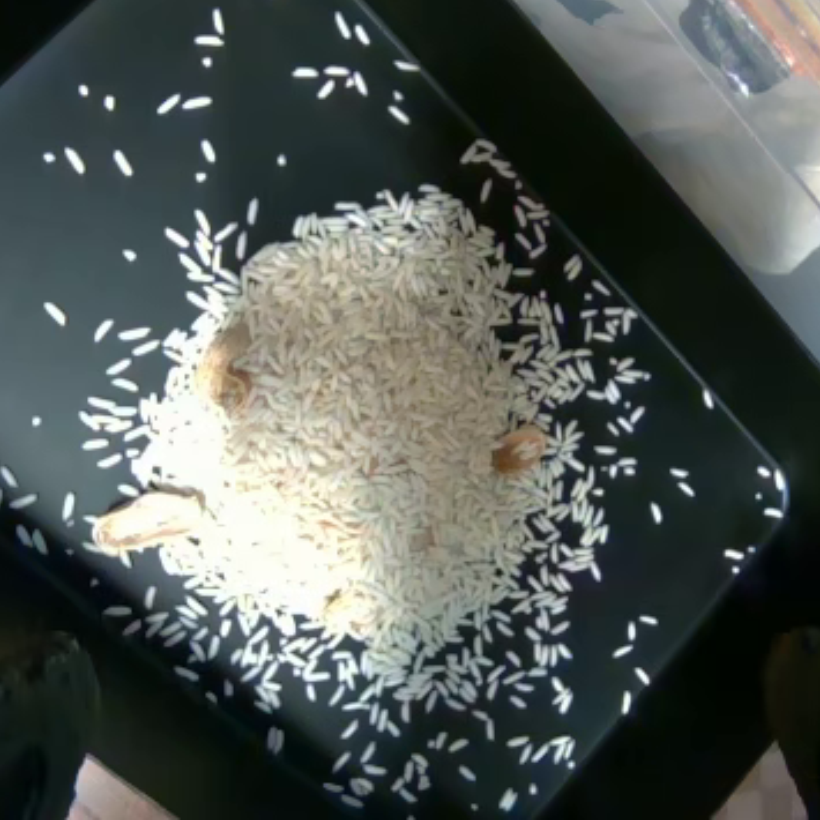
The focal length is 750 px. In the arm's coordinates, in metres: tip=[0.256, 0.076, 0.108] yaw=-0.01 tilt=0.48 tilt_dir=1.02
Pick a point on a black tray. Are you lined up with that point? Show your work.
Black tray: at (818, 578)
Where the gripper would land: (314, 508)
Gap right in the image ≈ 0.153 m
Gap up in the image ≈ -0.024 m
Image right, in the arm's axes = (cos(yaw), sin(yaw)) = (cos(-0.01), sin(-0.01)) = (1.000, -0.010)
Image up, in the arm's axes = (-sin(yaw), cos(yaw)) = (0.010, 1.000)
Move = gap right * image right + gap up * image up = 0.153 * (1.000, -0.010) + (-0.024) * (0.010, 1.000) = (0.153, -0.026) m
Goal = tip + move = (0.256, 0.076) + (0.153, -0.026) = (0.409, 0.050) m
Length of the move = sqrt(0.153^2 + (-0.026)^2) = 0.155 m
Lined up (within 0.02 m)? 0.155 >= 0.02, so no
